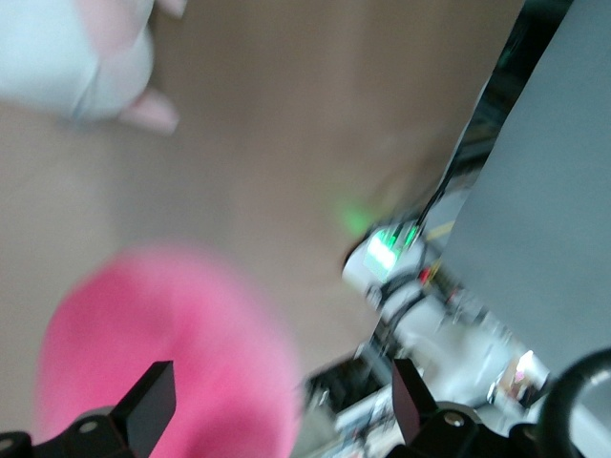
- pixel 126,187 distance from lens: 47.6 cm
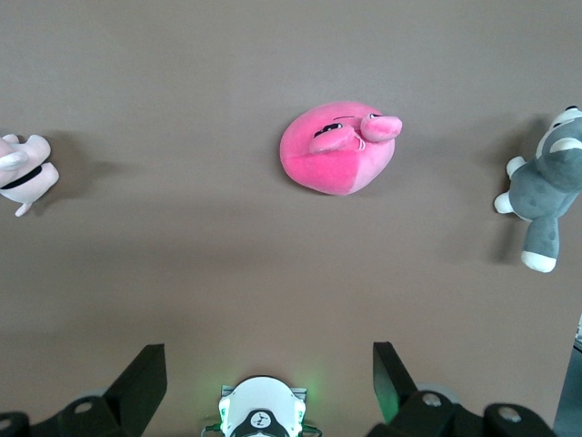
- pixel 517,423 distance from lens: 9.1 cm
